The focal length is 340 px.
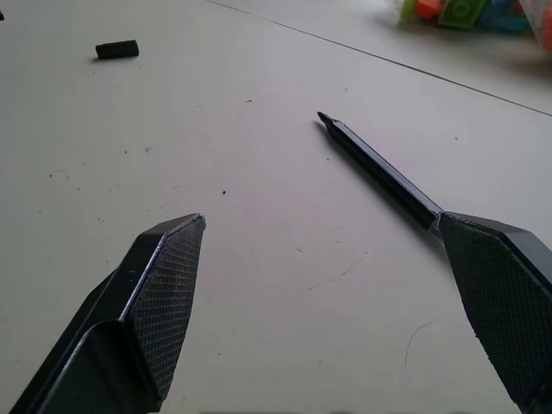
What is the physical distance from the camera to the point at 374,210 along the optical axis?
16.9cm

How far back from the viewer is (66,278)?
140 mm

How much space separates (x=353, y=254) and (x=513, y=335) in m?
0.086

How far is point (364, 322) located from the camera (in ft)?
0.428

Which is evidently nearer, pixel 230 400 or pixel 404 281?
pixel 230 400

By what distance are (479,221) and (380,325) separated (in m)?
0.061

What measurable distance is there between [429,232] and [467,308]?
0.263 ft

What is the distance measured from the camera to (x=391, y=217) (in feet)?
0.546

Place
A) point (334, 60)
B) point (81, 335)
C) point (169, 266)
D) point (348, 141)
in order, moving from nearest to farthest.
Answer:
point (81, 335)
point (169, 266)
point (348, 141)
point (334, 60)

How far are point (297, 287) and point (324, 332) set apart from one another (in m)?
0.021

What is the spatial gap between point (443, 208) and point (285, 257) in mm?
86

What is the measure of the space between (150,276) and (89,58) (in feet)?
0.901

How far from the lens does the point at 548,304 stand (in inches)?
2.34

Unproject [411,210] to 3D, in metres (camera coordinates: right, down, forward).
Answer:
(0.069, 0.002, 0.167)

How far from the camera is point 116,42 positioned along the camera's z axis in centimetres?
27.3

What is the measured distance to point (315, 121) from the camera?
0.219m

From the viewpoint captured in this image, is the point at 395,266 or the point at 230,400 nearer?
the point at 230,400

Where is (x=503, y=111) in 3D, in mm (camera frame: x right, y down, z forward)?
(161, -66, 234)

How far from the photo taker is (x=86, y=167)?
18.5cm

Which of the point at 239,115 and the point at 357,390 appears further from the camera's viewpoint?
the point at 239,115

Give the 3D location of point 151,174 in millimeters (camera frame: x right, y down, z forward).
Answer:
(-64, -17, 182)

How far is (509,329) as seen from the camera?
69 mm

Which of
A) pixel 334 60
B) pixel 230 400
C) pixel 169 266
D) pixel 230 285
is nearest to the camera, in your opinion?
pixel 169 266
